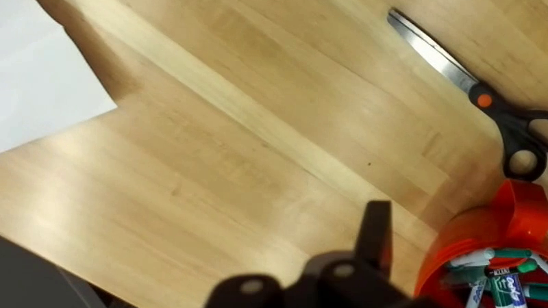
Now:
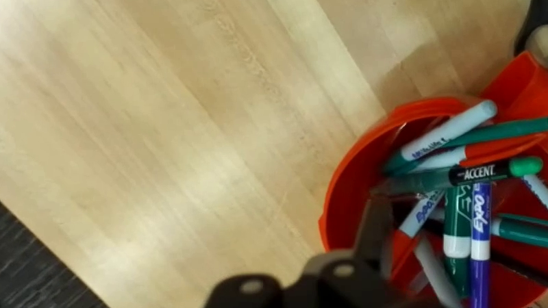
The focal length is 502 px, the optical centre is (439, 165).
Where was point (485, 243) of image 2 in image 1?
[523, 306]
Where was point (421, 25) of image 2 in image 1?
[437, 173]
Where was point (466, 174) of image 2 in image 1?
[494, 273]
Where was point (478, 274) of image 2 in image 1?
out of view
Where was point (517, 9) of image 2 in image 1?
[496, 145]
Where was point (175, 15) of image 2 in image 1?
[283, 214]
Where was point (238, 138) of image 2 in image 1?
hidden
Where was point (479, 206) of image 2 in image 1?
[511, 284]
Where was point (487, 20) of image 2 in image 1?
[478, 157]
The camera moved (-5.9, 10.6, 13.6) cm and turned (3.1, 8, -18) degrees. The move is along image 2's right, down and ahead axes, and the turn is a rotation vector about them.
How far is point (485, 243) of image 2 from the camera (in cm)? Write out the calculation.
Same point in image 1: (523, 306)
Lens distortion: small
Without the rotation = (523, 306) rotated by (-3.1, -8, 18) degrees = (402, 343)
Disparity in y = 343 - 243 = 100 px
Pixels from centre = 343 - 165 = 178 px
Depth = (focal length * move down - pixels from centre * move ahead) / disparity = (502 * 10.6 - 178 * 13.6) / 100 = (5321.2 - 2420.8) / 100 = 2900.4 / 100 = 29.0 cm
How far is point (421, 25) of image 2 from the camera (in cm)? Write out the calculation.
Same point in image 1: (437, 173)
Lens distortion: small
Without the rotation = (437, 173) rotated by (-3.1, -8, 18) degrees = (361, 188)
Disparity in y = 188 - 25 = 163 px
Pixels from centre = 188 - 165 = 23 px
Depth = (focal length * move down - pixels from centre * move ahead) / disparity = (502 * 10.6 - 23 * 13.6) / 163 = (5321.2 - 312.8) / 163 = 5008.4 / 163 = 30.7 cm
